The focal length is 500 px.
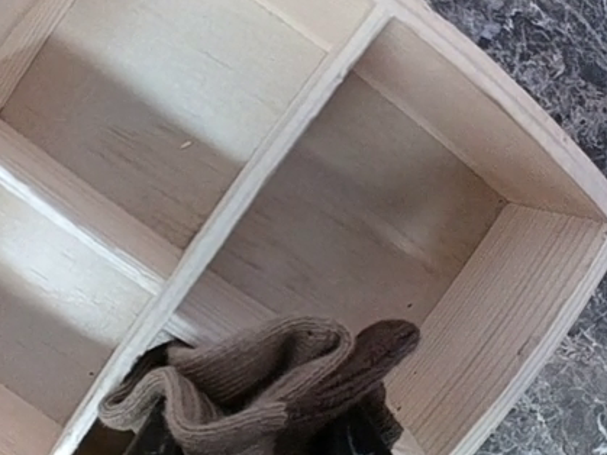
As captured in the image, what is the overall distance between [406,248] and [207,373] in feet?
0.275

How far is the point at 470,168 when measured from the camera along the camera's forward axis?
14.9 cm

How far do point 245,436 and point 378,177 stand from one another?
93mm

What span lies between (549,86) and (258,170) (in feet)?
0.388

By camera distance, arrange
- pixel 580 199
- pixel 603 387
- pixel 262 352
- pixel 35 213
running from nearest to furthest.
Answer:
pixel 262 352
pixel 580 199
pixel 35 213
pixel 603 387

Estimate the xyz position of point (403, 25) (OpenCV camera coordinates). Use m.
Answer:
(0.020, -0.039, 0.090)

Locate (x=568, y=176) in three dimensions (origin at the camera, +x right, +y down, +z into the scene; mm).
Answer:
(59, -11, 100)

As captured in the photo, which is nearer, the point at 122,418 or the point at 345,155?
the point at 122,418

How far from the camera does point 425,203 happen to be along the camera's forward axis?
0.149 metres

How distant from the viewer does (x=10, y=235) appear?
0.132m

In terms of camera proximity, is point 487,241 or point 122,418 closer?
point 122,418

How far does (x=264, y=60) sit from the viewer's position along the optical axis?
0.442ft

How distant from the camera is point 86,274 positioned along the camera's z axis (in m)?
0.137

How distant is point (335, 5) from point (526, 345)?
8.9 centimetres

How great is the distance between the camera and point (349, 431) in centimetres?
7.1

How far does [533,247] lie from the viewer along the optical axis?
12.7 cm

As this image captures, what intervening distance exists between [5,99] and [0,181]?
0.149 feet

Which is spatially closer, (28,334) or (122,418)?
(122,418)

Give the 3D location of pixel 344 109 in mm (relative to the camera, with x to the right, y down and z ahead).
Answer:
(12, -34, 140)

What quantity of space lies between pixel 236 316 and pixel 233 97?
6.1 centimetres

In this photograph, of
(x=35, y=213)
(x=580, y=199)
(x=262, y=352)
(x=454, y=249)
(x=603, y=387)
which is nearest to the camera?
(x=262, y=352)

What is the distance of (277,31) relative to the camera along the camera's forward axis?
134mm

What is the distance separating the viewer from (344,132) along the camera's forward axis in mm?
141
